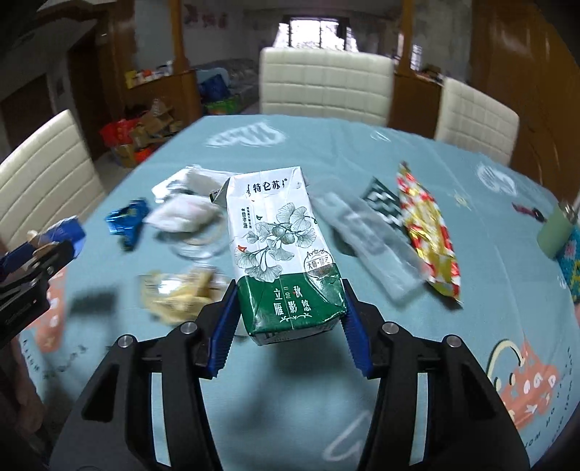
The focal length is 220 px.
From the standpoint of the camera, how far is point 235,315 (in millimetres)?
98

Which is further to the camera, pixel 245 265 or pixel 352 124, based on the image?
pixel 352 124

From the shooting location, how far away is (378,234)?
0.239 metres

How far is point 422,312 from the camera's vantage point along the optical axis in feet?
0.563

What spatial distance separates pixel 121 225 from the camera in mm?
209

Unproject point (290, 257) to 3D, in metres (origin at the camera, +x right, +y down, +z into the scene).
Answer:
(0.000, 0.012, 0.111)

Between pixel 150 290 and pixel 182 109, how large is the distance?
7.618 ft

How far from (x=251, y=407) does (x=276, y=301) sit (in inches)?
3.96

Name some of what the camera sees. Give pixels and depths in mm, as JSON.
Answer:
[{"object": "torn box", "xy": [287, 241], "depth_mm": 117}]

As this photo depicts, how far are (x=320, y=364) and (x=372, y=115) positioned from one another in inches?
25.83

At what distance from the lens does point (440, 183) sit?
32.4 cm

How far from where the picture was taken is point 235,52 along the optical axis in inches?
144.54

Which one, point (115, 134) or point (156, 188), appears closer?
point (156, 188)

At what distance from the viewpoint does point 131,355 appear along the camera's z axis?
0.175ft

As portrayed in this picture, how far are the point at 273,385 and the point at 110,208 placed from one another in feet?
1.150

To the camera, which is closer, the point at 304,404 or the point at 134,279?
the point at 304,404

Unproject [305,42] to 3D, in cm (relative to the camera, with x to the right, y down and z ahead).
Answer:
(40.1, -465.8, 398.0)

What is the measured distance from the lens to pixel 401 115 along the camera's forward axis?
4.990ft
